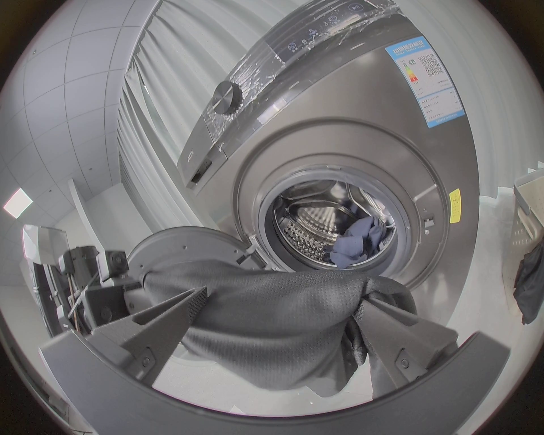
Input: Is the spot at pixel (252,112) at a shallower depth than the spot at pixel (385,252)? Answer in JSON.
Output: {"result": true}
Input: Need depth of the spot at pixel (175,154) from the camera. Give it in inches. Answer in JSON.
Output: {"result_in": 45.8}
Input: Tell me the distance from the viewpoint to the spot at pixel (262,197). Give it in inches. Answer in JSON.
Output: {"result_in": 11.9}
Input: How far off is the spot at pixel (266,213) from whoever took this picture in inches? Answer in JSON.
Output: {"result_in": 12.5}
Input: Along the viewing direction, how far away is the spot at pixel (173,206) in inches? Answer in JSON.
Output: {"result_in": 57.5}
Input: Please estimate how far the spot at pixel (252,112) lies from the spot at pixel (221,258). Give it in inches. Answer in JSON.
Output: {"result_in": 12.8}
